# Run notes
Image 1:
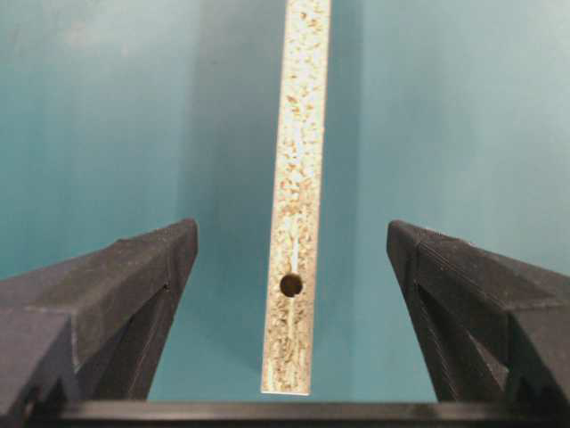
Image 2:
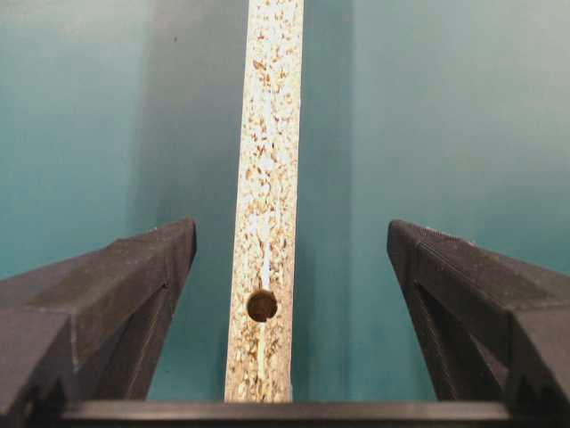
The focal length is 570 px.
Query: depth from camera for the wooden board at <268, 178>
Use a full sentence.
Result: The estimated depth of the wooden board at <268, 178> from the camera is 141 mm.
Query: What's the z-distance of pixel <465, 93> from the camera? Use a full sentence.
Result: Along the camera's viewing axis, pixel <465, 93> is 201 mm out.
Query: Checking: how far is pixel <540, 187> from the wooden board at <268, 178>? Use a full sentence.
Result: The straight-line distance between pixel <540, 187> and the wooden board at <268, 178> is 107 mm.
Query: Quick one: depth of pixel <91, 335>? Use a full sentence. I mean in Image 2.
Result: The camera depth at pixel <91, 335> is 102 mm.
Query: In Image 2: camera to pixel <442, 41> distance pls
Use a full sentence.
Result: The range from the camera to pixel <442, 41> is 205 mm.
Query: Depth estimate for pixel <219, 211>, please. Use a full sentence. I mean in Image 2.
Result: Relative to the camera, pixel <219, 211> sits at a depth of 190 mm.
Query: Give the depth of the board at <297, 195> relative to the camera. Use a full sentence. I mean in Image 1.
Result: The board at <297, 195> appears at a camera distance of 184 mm.
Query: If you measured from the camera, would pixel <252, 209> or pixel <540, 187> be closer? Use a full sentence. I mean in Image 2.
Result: Checking pixel <252, 209> against pixel <540, 187>, the one with less depth is pixel <252, 209>.
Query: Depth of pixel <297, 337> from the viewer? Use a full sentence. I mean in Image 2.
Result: The distance from the camera to pixel <297, 337> comes out to 182 mm.
